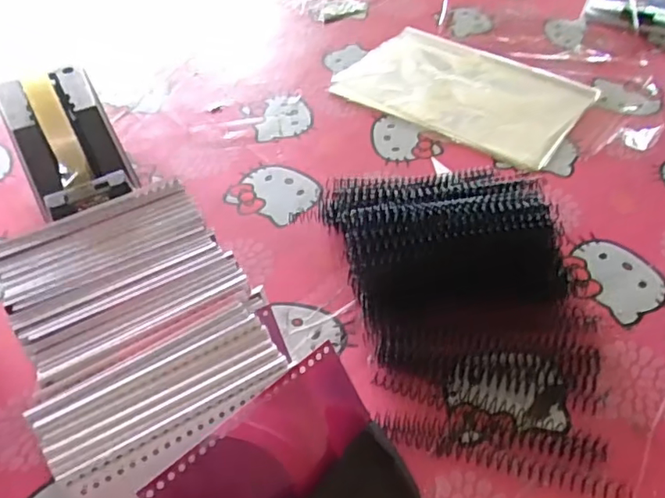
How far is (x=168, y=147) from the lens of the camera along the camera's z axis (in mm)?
596

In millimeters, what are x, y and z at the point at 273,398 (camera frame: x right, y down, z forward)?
(-34, 86, 332)

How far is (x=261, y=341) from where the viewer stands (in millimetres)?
353

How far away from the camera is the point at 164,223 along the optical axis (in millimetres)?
412

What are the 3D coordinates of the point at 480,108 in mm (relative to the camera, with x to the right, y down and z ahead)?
(164, -156, 628)

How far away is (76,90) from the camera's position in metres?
0.502

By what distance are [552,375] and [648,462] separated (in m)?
0.076

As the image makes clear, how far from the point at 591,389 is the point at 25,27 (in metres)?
0.846

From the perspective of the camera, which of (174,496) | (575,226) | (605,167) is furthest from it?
(605,167)

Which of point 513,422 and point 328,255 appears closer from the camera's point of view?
point 513,422

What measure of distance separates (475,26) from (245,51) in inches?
11.79

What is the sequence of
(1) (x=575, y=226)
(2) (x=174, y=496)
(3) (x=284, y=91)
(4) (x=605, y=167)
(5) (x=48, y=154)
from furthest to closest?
(3) (x=284, y=91) → (4) (x=605, y=167) → (1) (x=575, y=226) → (5) (x=48, y=154) → (2) (x=174, y=496)

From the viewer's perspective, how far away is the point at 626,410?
378 mm

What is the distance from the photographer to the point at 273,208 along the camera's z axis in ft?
1.721

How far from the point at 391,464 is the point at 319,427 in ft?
0.156

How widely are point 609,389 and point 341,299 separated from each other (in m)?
0.203

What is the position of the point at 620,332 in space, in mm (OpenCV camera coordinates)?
(215, 62, 419)

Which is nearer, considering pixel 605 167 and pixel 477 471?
pixel 477 471

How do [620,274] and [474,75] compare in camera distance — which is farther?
[474,75]

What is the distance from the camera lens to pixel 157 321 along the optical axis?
36.0 centimetres

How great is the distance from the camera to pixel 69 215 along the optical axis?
41.0 cm

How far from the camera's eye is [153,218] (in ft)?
1.359

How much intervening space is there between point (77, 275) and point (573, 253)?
382mm
